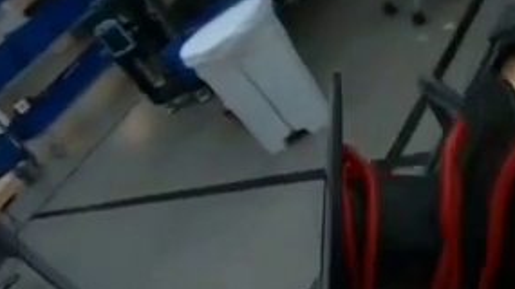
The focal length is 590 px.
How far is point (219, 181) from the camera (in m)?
2.91
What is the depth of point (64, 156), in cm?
499.0
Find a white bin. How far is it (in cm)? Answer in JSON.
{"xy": [241, 55], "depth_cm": 238.8}
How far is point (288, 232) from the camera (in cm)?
220.8
